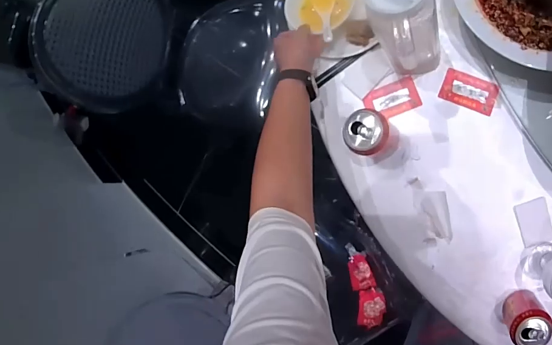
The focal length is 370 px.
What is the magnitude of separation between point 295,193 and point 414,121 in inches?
10.53

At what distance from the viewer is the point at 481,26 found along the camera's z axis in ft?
1.441

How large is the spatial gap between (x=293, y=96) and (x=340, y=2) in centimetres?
24.3

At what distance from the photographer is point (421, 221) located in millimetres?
541

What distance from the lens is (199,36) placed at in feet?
3.888

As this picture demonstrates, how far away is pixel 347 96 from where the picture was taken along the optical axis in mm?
610

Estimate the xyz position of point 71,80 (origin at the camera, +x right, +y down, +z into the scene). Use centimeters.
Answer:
(-56.4, -23.6, 86.3)

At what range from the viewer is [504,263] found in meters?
0.489

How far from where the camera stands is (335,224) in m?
1.052

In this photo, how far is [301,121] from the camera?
47.6 cm

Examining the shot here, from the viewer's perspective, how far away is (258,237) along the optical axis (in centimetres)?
35.4

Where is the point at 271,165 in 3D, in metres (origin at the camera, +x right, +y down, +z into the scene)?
(-0.005, -0.007, 0.413)

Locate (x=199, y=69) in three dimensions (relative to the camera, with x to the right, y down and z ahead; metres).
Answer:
(-0.286, -0.355, 1.275)

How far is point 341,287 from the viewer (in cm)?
111.2
